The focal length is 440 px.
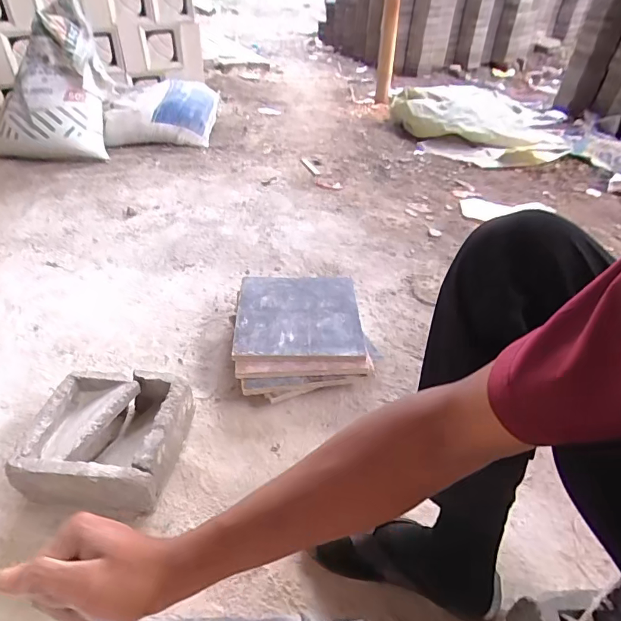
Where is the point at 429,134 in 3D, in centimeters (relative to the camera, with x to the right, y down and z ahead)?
(58.2, -86.7, 219.4)

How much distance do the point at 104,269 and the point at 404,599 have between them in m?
0.949

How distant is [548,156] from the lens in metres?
2.053

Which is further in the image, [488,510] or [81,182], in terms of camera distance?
[81,182]

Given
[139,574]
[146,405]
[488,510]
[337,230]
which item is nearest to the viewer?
[139,574]

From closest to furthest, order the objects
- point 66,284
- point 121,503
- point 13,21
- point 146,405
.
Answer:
point 121,503
point 146,405
point 66,284
point 13,21

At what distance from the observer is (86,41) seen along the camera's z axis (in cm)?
139.4

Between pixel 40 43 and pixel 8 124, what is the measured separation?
0.284 meters

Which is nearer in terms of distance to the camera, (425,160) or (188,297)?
(188,297)

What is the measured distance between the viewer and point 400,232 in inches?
54.73

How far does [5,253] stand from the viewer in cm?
109.6

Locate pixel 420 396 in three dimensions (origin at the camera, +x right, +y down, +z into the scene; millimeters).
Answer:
(90, 71, 360)

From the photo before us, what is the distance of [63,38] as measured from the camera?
134.4cm

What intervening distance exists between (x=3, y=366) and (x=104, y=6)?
1530 millimetres

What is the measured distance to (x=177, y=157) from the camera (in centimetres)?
165.7

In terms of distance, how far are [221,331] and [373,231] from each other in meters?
0.632

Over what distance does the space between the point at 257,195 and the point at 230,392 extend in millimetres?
826

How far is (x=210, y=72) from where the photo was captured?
2371mm

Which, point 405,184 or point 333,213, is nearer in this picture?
point 333,213

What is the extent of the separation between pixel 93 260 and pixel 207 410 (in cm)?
57.2

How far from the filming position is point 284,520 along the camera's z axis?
1.102 feet

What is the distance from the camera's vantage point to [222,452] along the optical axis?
0.736 m

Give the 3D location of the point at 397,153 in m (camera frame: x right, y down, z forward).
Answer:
(0.396, -0.717, 2.028)
